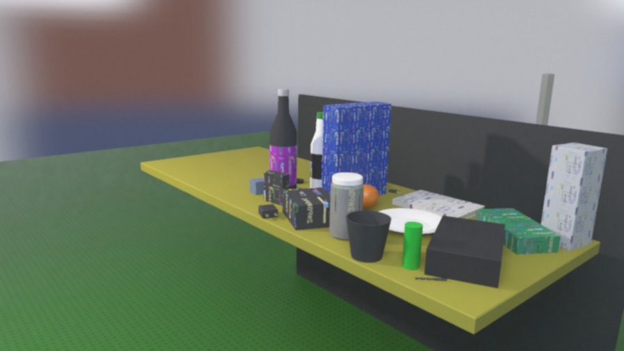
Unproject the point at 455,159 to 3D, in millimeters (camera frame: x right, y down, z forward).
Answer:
(475, -54, 1608)

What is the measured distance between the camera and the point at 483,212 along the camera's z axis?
45.66 inches

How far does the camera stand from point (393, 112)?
69.99 inches

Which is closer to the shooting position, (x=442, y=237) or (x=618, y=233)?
(x=442, y=237)

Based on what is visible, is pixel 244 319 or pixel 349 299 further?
pixel 349 299

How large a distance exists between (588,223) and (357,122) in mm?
589

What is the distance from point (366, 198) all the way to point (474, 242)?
0.372 meters

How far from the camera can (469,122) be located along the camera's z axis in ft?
5.083

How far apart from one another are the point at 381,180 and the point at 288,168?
0.277m

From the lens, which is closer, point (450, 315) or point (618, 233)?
point (450, 315)

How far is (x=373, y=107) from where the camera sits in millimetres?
1321

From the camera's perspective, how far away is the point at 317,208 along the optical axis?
44.45 inches

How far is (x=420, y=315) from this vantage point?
182.7 cm

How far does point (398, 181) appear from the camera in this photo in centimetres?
181.2

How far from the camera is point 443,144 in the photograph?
1.635 metres

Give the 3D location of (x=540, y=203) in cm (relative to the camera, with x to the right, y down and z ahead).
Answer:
(66.3, 8.0, 141.5)

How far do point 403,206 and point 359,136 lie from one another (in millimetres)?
223
